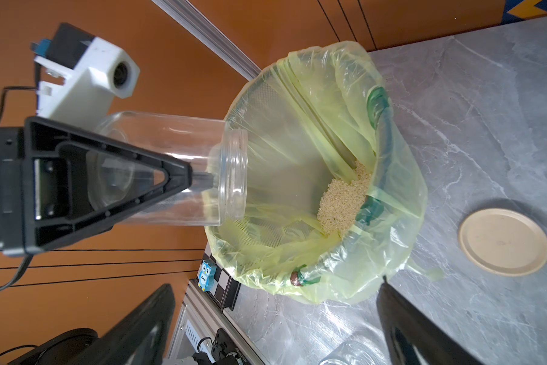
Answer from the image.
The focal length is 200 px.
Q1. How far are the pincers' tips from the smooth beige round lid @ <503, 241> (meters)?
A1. 0.346 m

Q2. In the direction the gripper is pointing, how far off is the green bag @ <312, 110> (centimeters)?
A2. 22.5 cm

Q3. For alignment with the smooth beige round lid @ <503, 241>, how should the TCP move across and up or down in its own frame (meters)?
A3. Right 0.298 m / down 0.101 m

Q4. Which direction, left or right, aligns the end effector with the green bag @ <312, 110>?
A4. Right

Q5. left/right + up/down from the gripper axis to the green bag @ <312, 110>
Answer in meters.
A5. Right 0.049 m / up 0.040 m

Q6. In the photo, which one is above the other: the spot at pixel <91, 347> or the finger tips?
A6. The finger tips

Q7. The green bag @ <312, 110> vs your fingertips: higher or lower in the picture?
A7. Higher

